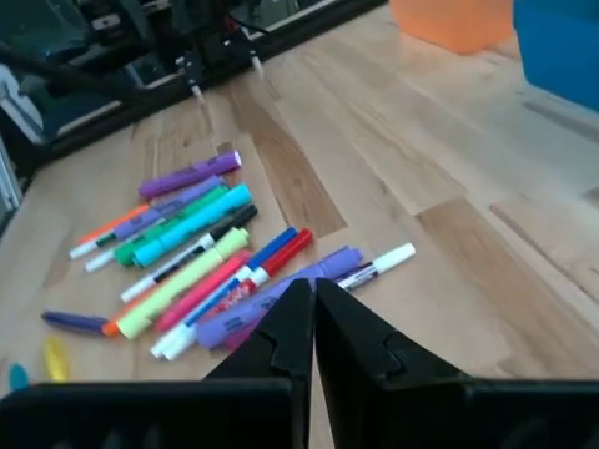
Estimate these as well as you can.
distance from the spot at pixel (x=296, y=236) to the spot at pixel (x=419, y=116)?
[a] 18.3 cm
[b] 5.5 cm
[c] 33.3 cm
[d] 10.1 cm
a
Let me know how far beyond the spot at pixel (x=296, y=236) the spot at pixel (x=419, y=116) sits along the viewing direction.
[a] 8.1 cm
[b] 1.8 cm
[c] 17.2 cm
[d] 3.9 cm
a
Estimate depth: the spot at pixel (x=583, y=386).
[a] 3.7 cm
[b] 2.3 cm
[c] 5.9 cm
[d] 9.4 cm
a
